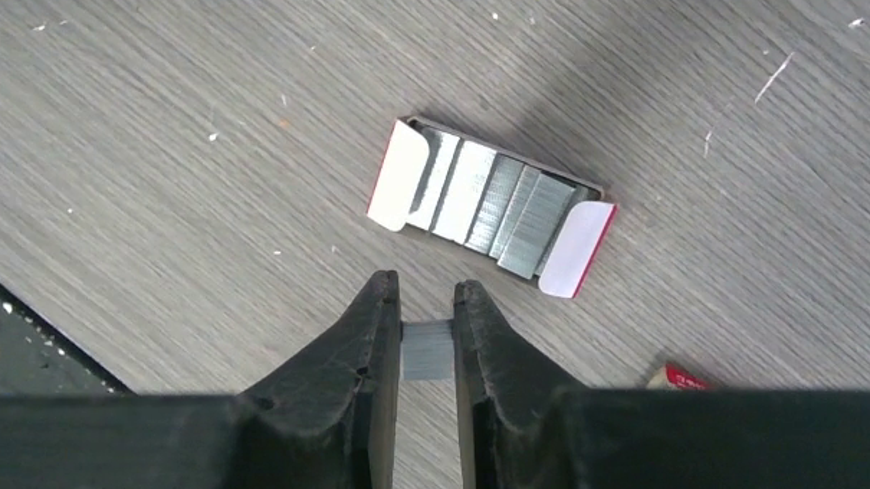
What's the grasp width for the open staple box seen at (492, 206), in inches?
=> around 1.4 inches
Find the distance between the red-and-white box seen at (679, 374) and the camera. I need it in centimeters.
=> around 21.7 centimeters
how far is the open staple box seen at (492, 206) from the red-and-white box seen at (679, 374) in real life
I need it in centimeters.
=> around 9.0 centimeters
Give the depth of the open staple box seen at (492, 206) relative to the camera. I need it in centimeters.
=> around 20.3 centimeters
